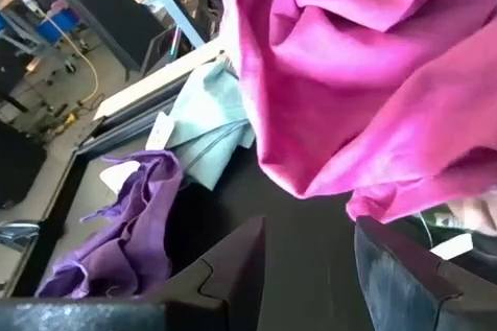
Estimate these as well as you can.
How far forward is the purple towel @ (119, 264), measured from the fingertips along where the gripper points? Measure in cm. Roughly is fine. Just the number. 14
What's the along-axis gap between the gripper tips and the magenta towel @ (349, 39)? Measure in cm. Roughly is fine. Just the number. 9
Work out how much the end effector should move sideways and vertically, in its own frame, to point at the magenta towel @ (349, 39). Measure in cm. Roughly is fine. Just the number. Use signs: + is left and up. (-2, +6)
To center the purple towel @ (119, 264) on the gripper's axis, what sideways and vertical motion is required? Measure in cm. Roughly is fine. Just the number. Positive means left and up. (+15, -11)
